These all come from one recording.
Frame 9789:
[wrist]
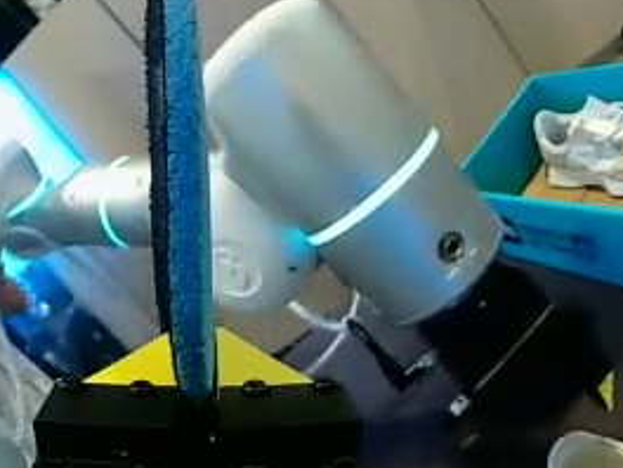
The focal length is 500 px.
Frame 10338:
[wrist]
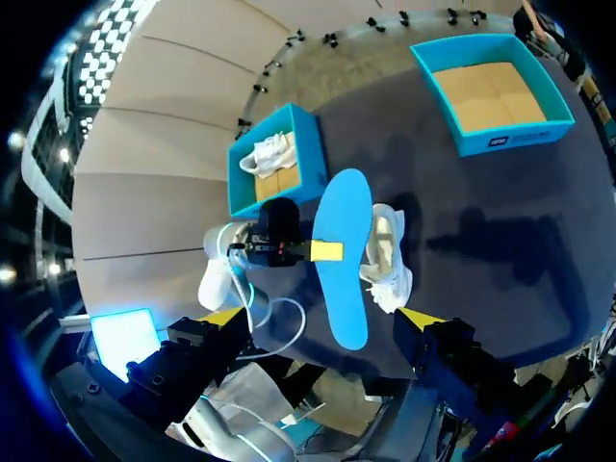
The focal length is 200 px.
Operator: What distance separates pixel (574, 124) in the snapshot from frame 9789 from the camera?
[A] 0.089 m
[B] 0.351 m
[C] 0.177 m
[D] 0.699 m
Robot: [D] 0.699 m
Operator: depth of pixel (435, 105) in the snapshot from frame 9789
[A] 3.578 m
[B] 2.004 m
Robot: [B] 2.004 m
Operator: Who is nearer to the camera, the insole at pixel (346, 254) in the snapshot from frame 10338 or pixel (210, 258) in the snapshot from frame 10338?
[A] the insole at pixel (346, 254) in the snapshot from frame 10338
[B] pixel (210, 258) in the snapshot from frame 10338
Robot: [A] the insole at pixel (346, 254) in the snapshot from frame 10338
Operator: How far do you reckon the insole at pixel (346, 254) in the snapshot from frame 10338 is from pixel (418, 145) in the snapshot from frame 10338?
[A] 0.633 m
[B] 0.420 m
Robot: [B] 0.420 m
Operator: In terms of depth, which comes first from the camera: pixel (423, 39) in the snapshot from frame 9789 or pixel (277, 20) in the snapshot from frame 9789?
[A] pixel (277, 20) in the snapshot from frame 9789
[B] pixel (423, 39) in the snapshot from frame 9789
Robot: [A] pixel (277, 20) in the snapshot from frame 9789
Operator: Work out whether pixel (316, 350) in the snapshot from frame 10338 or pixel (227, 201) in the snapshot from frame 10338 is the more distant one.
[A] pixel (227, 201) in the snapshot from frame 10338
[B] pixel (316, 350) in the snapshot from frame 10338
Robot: [A] pixel (227, 201) in the snapshot from frame 10338
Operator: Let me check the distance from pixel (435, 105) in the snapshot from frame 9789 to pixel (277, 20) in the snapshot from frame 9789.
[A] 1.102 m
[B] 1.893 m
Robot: [B] 1.893 m
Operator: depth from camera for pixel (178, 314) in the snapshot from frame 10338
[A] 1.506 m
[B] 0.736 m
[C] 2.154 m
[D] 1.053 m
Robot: [A] 1.506 m
